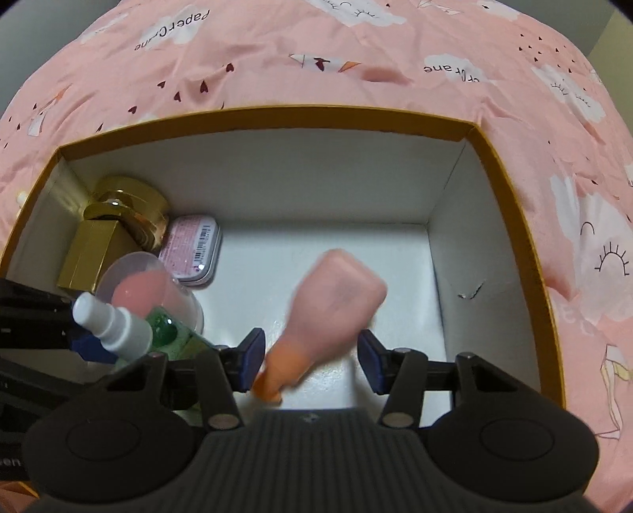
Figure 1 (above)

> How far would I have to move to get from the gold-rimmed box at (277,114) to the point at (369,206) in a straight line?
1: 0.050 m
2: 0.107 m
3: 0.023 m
2
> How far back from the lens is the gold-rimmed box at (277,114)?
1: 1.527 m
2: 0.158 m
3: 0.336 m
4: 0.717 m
2
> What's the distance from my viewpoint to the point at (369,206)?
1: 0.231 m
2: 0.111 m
1
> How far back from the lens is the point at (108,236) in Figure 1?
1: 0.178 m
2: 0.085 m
1
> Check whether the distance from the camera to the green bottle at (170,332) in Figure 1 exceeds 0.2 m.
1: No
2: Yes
1
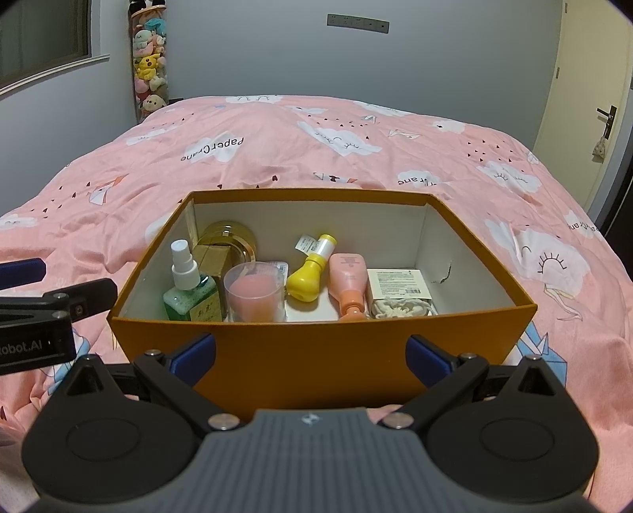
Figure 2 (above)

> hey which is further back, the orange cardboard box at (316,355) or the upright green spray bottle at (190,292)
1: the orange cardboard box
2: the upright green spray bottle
2
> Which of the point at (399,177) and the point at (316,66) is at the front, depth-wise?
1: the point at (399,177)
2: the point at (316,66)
1
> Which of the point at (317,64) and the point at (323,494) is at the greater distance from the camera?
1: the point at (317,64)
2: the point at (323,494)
1
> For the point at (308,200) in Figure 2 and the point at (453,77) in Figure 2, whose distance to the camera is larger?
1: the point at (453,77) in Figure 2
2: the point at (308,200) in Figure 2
1
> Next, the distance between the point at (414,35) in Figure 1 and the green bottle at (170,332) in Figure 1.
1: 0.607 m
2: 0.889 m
1
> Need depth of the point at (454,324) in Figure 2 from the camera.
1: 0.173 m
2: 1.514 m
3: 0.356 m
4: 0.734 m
1
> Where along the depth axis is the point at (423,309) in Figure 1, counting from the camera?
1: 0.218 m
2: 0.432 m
1
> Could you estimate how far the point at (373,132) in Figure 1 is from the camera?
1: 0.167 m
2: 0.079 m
1
